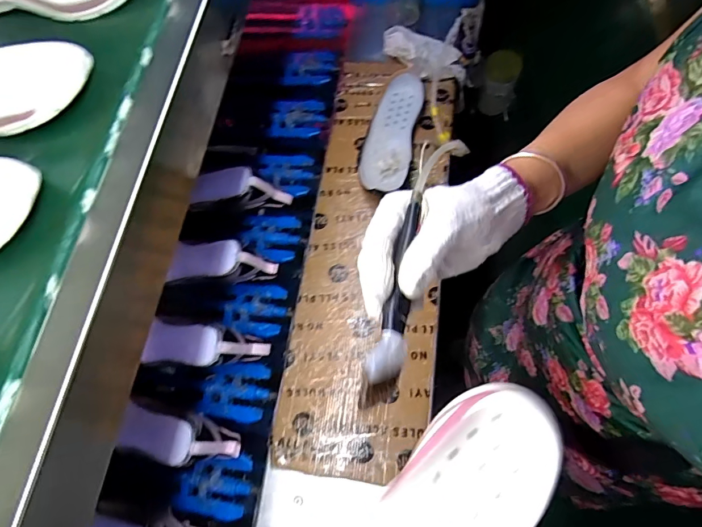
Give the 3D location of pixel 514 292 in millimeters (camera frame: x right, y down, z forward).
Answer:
(259, 46, 668)

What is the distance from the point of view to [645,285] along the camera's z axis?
0.239m

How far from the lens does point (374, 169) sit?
74.0 centimetres

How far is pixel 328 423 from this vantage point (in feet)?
2.027

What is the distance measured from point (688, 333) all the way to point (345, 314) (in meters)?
0.503

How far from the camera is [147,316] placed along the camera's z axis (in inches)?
28.26

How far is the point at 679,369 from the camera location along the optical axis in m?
0.221

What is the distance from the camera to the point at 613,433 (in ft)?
1.251

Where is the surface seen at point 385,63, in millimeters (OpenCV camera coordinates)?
(67, -392, 824)

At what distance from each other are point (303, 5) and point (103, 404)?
0.866m

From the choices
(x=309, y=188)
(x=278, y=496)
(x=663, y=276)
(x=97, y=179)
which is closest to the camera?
(x=663, y=276)

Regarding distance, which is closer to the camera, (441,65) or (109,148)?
(109,148)

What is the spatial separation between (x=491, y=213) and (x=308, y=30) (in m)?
0.802

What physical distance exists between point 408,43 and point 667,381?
72.1 cm

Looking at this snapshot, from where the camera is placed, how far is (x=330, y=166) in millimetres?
779

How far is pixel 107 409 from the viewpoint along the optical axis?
0.627 metres

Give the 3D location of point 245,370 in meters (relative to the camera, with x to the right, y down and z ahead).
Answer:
(-0.176, 0.178, 0.698)

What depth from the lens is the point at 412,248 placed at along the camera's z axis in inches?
11.60

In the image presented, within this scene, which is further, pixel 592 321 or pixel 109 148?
pixel 109 148

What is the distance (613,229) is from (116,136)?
1.356 feet

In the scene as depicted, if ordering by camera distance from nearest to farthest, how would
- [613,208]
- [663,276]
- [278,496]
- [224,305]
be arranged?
[663,276] → [613,208] → [278,496] → [224,305]

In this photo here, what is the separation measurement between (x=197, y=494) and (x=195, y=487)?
1.0 cm

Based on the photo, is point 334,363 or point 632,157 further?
point 334,363
